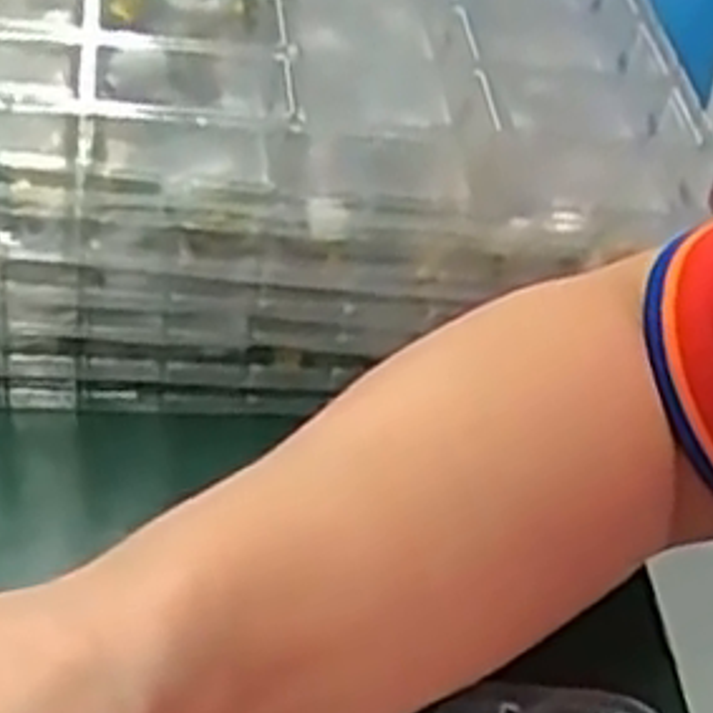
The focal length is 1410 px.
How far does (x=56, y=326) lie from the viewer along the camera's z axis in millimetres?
412

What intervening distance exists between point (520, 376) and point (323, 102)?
6.11 inches

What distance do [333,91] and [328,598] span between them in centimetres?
24.2

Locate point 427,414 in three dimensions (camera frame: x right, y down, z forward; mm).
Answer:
(14, 12, 293)

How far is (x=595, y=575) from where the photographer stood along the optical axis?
33.8cm

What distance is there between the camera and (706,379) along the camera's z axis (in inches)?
12.46

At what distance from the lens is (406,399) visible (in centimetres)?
30.0

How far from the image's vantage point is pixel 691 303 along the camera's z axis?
32.3 cm

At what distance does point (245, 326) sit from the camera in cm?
41.9

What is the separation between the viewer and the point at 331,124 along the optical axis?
0.429 m

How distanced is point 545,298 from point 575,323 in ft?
0.052

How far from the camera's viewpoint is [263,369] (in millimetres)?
429

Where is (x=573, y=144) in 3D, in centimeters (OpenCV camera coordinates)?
(6.3, -6.2, 43.9)

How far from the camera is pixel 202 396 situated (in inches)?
16.91

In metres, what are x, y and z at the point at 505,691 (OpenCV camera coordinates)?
(0.033, 0.075, 0.315)
